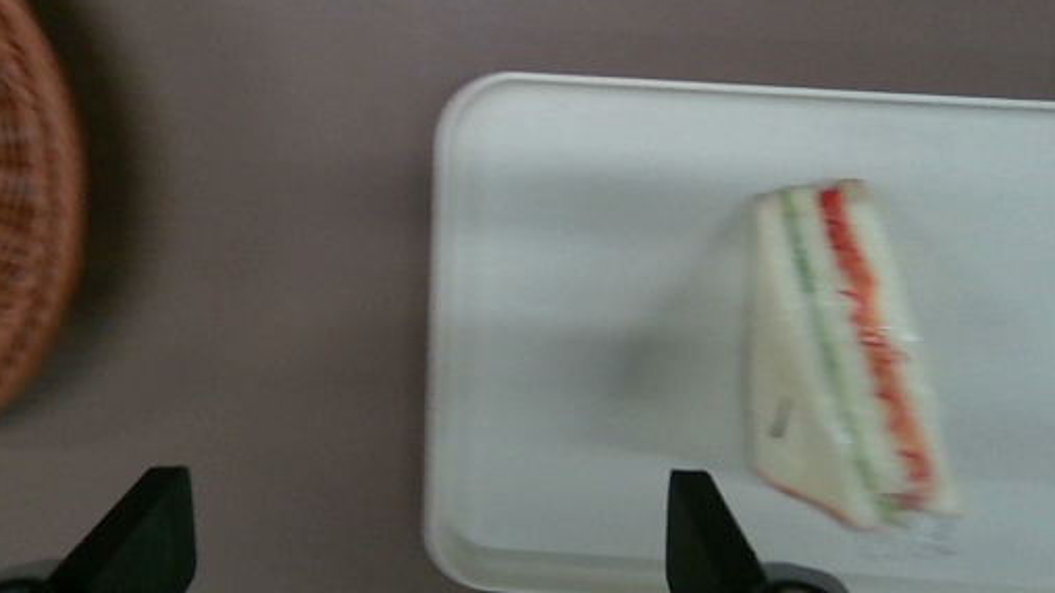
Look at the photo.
Need to know how long the sandwich at (x=850, y=354) is before moving on. Measure in cm. Roughly is fine. Write numbers in words.
fourteen centimetres
What is the depth value of the cream tray at (x=575, y=333) in cm? Roughly is fine. Write numbers in words.
forty centimetres
